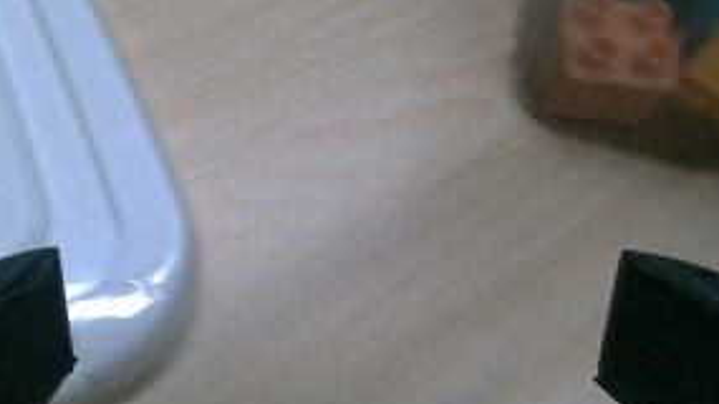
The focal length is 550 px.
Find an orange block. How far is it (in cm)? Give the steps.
Location: (609, 74)
Edges: (550, 52), (678, 64)
Apparent size = √((678 - 550)² + (64 - 52)²) = 129 px
Physical size ≈ 3.9 cm
Distance = focal length × physical size / apparent size = 550 × 3.9 / 129 = 16.6 cm
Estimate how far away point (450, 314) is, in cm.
15.5
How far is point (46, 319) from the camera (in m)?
0.082
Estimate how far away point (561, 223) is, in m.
0.168
